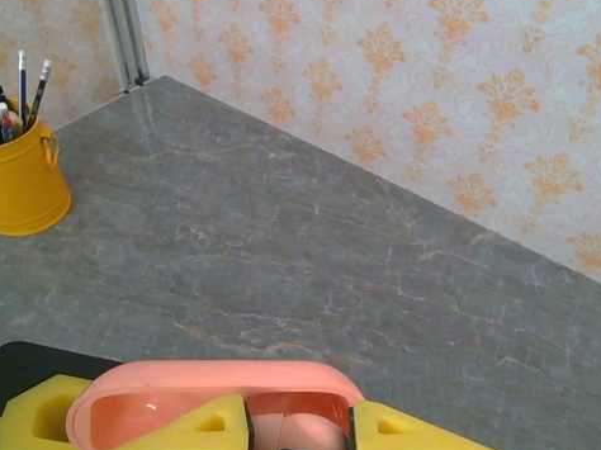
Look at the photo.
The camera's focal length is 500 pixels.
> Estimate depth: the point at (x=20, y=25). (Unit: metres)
0.663 m.
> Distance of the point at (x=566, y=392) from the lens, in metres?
0.434 m.
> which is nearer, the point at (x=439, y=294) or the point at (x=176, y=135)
The point at (x=439, y=294).
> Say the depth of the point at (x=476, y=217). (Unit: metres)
0.582 m.
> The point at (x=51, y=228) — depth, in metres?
0.555 m.
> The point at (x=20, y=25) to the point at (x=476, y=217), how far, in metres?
0.636 m.
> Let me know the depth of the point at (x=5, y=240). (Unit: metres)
0.541 m.
